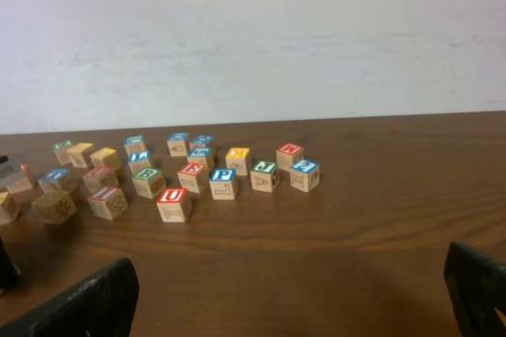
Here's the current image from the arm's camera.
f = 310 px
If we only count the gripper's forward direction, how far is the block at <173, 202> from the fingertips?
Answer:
Around 23.6 centimeters forward.
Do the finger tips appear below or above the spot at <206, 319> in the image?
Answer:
The finger tips appear above the spot at <206, 319> in the image.
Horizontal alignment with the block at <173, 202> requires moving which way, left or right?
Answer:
Left, I think.
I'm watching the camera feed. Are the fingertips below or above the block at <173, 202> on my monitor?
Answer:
In the 2D image, the fingertips are below the block at <173, 202>.
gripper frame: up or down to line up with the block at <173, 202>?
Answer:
Go down.
